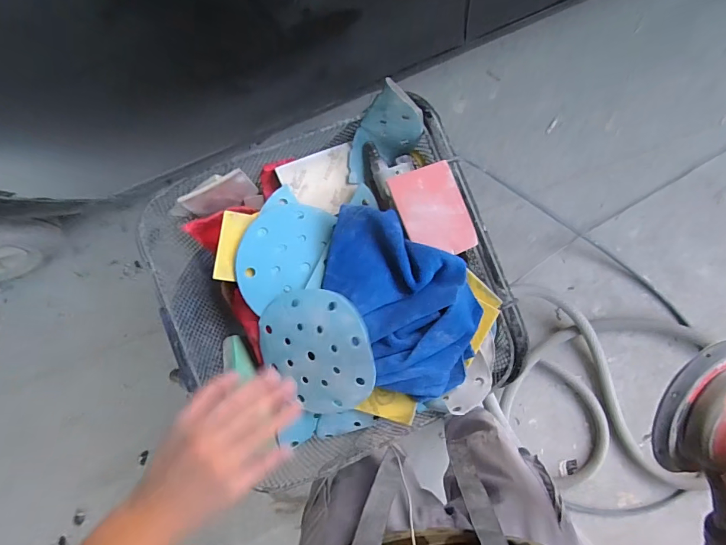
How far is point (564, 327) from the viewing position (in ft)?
3.856

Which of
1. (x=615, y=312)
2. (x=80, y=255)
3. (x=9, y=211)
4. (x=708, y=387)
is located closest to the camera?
(x=708, y=387)

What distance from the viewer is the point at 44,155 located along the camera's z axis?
3.086 ft

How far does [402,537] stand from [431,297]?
28.0 centimetres

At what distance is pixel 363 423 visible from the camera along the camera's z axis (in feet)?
1.609

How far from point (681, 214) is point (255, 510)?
63.32 inches

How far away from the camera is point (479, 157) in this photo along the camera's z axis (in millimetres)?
1234

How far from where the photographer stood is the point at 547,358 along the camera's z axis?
1199 mm

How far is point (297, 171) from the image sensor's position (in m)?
0.509

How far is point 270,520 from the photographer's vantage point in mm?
1424

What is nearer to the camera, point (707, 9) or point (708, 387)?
point (708, 387)

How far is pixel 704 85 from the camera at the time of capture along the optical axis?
1.110m

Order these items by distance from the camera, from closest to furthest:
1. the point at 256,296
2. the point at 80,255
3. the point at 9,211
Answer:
the point at 256,296 → the point at 9,211 → the point at 80,255

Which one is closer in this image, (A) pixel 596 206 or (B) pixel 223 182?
(B) pixel 223 182

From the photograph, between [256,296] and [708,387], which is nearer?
[708,387]

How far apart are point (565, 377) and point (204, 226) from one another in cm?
109.2

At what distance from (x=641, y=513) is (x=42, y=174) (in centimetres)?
180.0

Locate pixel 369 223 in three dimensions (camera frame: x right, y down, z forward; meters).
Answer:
(0.008, -0.052, 0.458)

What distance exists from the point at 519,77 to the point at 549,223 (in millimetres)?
435

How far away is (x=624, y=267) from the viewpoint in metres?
1.142

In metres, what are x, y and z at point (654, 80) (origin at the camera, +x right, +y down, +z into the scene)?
(0.831, -0.547, 1.135)

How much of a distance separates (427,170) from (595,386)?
1.018m

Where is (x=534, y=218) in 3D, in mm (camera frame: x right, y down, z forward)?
(494, -154, 1176)
